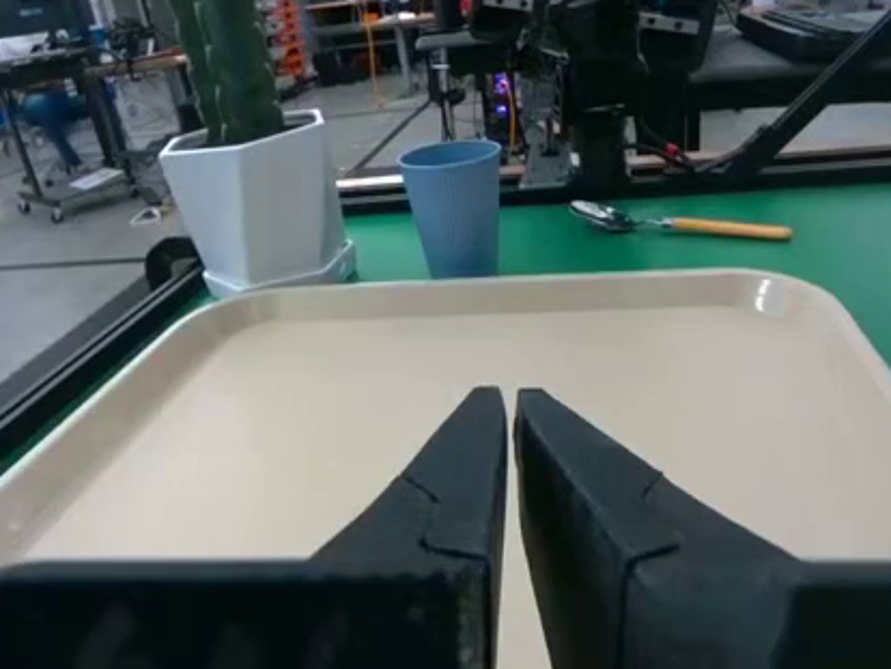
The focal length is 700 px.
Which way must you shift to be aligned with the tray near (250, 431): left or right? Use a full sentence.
In this image, the tray near (250, 431) sits on the gripper's left.
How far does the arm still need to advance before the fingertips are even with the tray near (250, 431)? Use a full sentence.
Looking down the gripper's axis, the fingertips are behind the tray near (250, 431) by 33.7 cm.
